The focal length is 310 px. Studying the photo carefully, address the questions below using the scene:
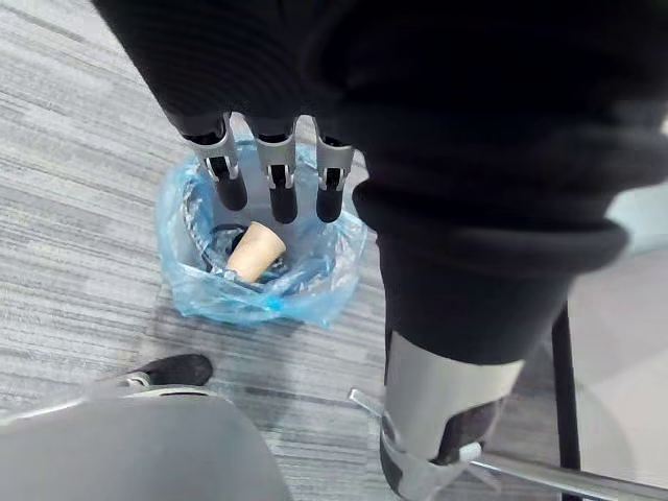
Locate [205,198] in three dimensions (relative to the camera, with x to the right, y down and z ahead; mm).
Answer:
(-181, -82, 418)

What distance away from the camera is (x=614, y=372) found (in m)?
0.844

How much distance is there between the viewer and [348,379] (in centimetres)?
66.9

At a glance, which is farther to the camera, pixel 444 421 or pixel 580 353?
pixel 580 353

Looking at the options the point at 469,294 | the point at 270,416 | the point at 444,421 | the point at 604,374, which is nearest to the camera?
the point at 469,294

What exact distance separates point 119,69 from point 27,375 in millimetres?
566

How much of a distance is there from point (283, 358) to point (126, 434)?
0.418 m

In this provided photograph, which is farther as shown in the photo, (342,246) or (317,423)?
(317,423)

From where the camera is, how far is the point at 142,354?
0.522 meters

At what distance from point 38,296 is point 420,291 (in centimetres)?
63.3

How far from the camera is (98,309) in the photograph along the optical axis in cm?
51.2

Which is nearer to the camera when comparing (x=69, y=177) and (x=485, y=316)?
(x=485, y=316)

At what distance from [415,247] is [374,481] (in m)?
0.726

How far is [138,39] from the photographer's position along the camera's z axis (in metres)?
0.058

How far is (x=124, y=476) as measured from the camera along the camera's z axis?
179 mm

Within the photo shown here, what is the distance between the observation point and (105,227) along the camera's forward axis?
21.45 inches

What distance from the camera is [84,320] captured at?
0.500m

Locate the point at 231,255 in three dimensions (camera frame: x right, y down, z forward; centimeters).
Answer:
(-20.8, -1.1, 59.5)

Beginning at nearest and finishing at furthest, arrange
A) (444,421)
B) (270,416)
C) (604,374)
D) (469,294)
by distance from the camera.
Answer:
(469,294), (444,421), (270,416), (604,374)

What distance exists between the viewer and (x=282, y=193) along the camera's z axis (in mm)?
163

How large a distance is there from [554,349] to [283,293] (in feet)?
3.159

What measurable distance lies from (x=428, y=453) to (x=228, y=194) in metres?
0.137

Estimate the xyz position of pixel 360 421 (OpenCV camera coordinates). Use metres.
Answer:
(0.038, 0.332, 0.658)
